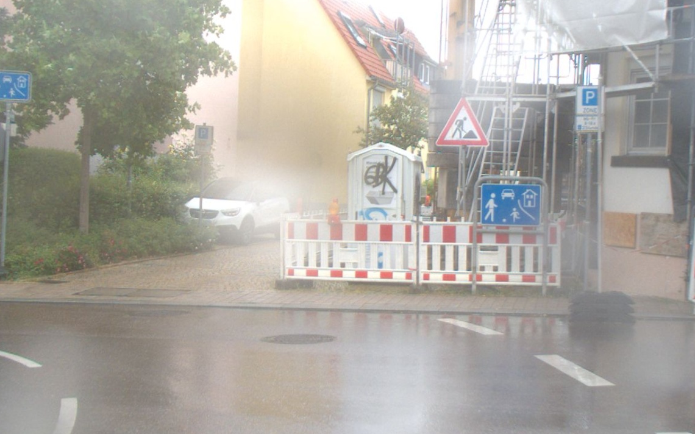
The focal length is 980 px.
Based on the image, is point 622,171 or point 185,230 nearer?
point 622,171

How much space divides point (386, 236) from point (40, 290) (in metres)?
5.41

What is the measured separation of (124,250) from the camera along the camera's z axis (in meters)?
19.5

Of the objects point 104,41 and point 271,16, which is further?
point 271,16

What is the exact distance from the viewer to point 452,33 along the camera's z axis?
22.7 meters

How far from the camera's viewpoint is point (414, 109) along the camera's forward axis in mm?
38577

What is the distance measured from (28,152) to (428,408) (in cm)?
2010

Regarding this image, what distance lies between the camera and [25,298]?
1468cm

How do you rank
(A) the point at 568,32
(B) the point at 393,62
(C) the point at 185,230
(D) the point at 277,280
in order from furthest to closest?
(B) the point at 393,62
(C) the point at 185,230
(D) the point at 277,280
(A) the point at 568,32

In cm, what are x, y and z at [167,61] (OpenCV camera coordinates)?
(-329, -273, 1823)

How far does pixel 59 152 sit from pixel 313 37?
56.4 ft

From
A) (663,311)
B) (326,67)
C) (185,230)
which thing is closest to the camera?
(663,311)

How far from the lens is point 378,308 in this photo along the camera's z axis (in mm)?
13394

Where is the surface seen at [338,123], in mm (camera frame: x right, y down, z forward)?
(-375, -3714, 40904)

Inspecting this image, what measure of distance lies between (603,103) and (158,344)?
24.1ft

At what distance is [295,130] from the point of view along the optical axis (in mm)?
41468

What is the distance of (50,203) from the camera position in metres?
20.2

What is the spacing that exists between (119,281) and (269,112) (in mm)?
25698

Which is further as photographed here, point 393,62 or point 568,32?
point 393,62

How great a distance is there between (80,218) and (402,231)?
8959 mm

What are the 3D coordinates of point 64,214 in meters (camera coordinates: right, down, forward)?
(-5.84, -0.05, 20.72)

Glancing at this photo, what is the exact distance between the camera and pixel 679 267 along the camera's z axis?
46.6 feet

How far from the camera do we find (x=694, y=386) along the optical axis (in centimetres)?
1234
